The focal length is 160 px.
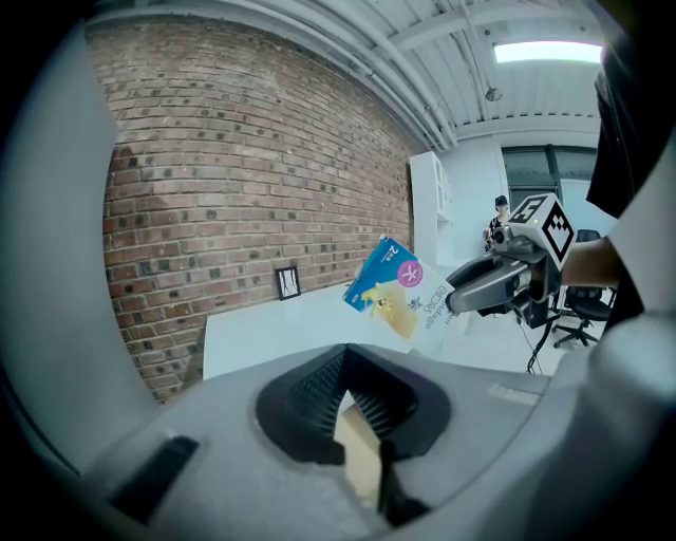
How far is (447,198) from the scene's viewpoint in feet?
5.671

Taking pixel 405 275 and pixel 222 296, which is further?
pixel 222 296

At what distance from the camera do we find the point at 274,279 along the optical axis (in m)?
0.728

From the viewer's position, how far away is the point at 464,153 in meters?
1.834

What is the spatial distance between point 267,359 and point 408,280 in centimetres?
36.5

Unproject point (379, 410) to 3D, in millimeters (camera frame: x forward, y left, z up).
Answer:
(72, -21, -81)

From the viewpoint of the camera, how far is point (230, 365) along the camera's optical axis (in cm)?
29.7

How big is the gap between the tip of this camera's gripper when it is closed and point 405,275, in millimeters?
95

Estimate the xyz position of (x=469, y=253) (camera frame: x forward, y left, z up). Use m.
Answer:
(2.064, -1.955, 0.229)

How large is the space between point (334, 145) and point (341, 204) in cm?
39.9

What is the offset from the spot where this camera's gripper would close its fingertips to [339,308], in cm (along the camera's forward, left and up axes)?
(52.7, 1.8, -11.0)

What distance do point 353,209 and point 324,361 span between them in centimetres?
106.3

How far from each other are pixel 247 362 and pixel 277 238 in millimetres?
556

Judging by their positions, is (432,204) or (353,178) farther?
(432,204)

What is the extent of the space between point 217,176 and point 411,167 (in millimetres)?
1733

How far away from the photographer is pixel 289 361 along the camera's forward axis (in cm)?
8.3

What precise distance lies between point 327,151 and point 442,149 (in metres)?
2.427

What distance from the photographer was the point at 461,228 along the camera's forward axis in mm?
2106

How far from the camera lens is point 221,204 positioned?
1.756 ft

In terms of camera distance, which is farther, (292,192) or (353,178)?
(353,178)

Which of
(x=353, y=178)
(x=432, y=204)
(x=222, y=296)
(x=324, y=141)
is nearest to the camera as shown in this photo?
(x=222, y=296)

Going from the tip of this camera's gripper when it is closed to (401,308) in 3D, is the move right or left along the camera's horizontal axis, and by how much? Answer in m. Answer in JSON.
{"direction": "right", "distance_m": 0.059}

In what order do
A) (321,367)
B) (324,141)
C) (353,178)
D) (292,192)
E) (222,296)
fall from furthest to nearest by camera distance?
(353,178) > (324,141) > (292,192) > (222,296) > (321,367)

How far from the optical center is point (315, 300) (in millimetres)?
728

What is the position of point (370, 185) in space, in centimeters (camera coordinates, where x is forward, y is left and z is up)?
(114.1, -21.7, 63.8)

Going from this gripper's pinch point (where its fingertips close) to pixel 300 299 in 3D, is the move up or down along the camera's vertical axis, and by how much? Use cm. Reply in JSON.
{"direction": "down", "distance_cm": 9.9}

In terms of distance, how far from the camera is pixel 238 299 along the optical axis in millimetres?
621
